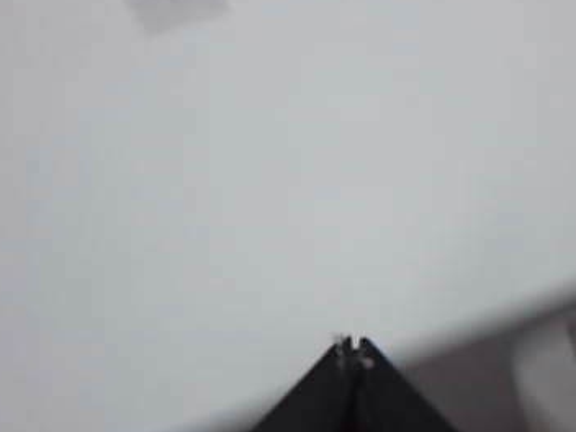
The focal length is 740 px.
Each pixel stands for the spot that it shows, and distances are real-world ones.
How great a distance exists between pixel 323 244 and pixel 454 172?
0.169 meters

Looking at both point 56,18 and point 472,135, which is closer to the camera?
point 56,18

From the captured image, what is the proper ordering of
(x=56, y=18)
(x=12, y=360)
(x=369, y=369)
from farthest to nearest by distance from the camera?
(x=12, y=360) > (x=56, y=18) > (x=369, y=369)

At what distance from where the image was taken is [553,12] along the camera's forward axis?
0.803 m

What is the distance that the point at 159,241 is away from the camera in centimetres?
80.3

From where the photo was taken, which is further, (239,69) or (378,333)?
(378,333)

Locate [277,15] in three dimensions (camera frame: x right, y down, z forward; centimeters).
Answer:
(-1.1, -20.8, 77.2)

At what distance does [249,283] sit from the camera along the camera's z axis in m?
0.824

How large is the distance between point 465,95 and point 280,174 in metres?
0.223

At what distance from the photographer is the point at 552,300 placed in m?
0.882

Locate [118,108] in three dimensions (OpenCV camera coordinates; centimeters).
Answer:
(-17.1, -10.9, 77.6)

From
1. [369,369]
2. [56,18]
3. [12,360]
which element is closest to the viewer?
[369,369]

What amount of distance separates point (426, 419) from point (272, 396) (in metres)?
0.784

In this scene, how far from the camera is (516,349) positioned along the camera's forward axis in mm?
816

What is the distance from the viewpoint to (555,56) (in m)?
0.813

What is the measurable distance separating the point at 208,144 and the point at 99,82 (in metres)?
0.124

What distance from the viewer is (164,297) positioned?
815 mm

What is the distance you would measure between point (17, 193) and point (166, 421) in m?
0.295

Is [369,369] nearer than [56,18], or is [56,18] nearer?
[369,369]

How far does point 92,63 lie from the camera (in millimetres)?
765

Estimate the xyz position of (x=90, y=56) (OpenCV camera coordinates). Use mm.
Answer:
(-195, -159, 763)

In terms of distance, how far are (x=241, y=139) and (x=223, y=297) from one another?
17.4 centimetres

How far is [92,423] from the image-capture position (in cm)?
83.9
